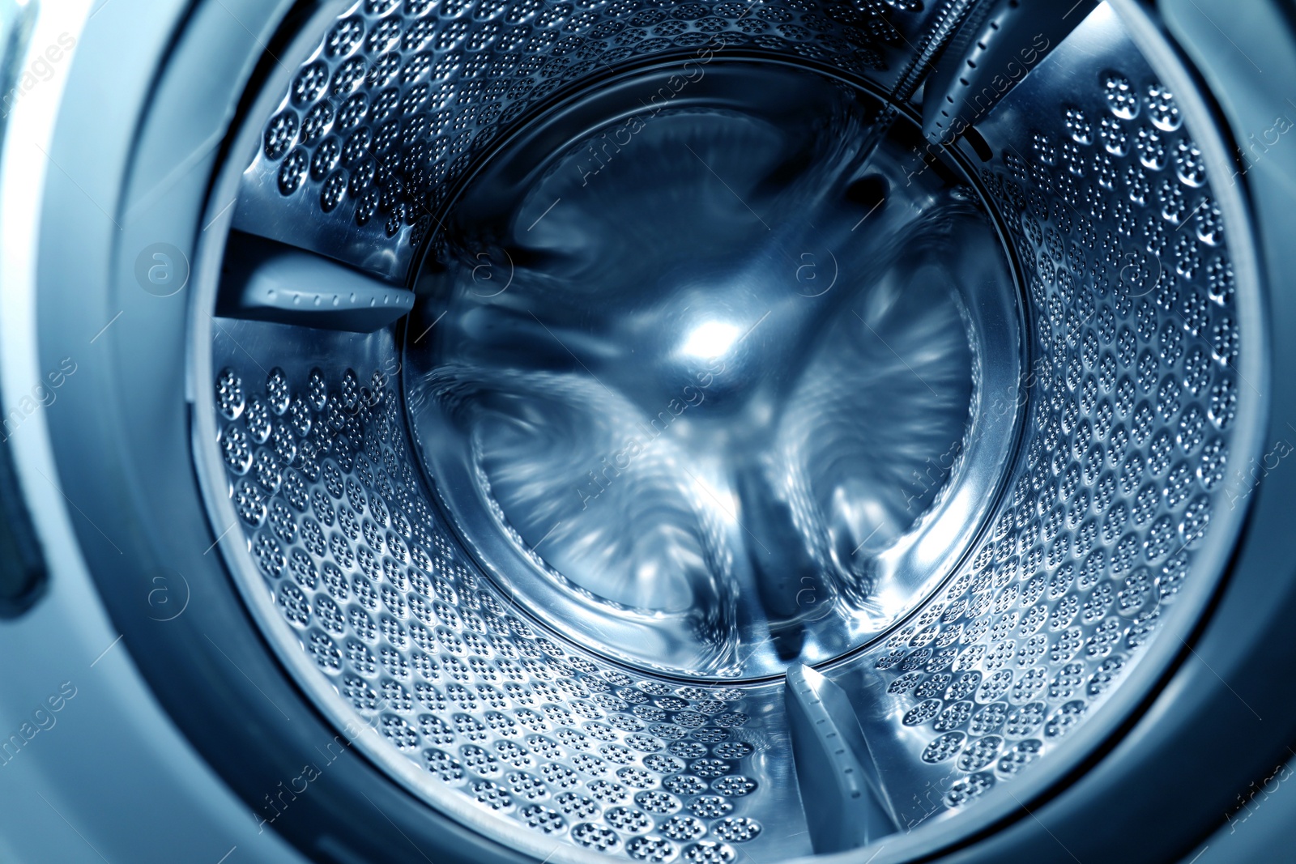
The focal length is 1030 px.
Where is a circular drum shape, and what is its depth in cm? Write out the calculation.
Position in the image: (717, 369)
Edges: (525, 131), (909, 613)
Span in the image = sqrt((909 - 525)^2 + (613 - 131)^2) = 616 px
True span ≈ 47.0 cm
Distance = focal length * true span / span in the image = 1030 * 47.0 / 616 = 78.6 cm
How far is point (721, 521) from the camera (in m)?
0.811
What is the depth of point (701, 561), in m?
0.812
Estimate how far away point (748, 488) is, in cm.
80.6
